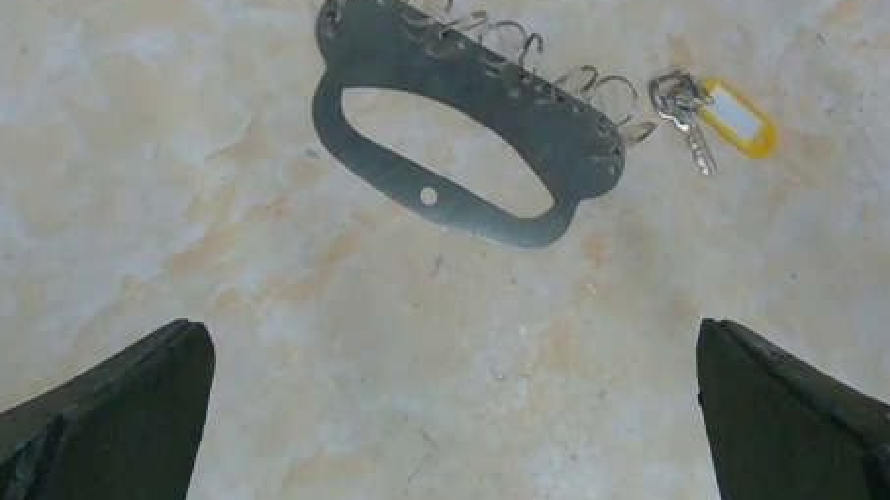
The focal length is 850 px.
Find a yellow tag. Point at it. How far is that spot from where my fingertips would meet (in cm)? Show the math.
Where the fingertips would meet: pixel (452, 332), depth ≈ 14.9 cm
Yellow tag: pixel (730, 112), depth ≈ 41.5 cm
Ahead = object depth − fingertip depth = 41.5 − 14.9 = 26.6 cm
Right of the fingertips ≈ 13.6 cm
Down from the fingertips ≈ -7.3 cm
Straight-line distance = √(ahead² + right² + down²) = √(26.6² + 13.6² + (-7.3)²) = 30.8 cm
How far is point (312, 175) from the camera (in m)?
0.35
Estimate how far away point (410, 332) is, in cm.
34.3
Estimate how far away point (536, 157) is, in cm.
37.8
